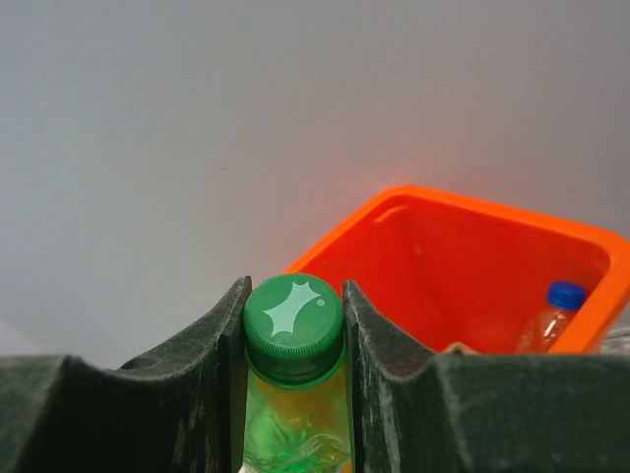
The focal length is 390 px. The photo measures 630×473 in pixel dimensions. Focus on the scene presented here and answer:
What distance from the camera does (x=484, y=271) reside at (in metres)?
0.461

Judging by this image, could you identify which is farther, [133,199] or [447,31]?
[133,199]

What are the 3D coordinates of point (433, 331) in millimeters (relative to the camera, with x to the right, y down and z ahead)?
(182, 145, 607)

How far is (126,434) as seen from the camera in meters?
0.051

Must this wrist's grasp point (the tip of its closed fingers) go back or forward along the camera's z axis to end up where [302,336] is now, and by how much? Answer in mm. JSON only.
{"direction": "back", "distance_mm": 32}

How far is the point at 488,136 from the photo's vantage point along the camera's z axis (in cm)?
47.3

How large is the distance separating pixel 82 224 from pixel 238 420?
59.8 centimetres

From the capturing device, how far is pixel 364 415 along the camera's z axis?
0.281ft

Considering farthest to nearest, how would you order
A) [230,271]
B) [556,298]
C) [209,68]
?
[230,271], [209,68], [556,298]

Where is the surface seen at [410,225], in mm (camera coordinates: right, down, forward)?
(126, -19, 522)

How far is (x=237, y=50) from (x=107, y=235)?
13.91 inches

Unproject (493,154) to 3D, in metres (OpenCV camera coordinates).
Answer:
(0.221, -0.107, 0.482)

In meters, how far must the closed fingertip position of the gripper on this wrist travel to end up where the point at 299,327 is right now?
0.032

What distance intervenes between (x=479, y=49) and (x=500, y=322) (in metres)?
0.331

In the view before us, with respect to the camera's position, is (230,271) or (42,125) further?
(230,271)

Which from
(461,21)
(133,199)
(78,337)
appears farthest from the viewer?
(78,337)

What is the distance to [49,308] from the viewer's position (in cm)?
71.3

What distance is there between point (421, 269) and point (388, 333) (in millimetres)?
486

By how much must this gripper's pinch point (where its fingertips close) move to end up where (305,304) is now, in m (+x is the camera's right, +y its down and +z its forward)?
(0.002, 0.001, -0.025)

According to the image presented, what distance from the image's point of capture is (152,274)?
0.642 metres

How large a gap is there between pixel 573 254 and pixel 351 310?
316mm

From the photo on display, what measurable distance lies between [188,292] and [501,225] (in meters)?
0.501

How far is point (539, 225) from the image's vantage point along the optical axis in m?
0.358

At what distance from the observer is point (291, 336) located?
11.6 cm

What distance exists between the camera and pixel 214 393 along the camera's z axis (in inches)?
3.19

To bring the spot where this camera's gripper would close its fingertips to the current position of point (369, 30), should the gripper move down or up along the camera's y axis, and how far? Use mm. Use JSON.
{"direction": "up", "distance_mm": 251}
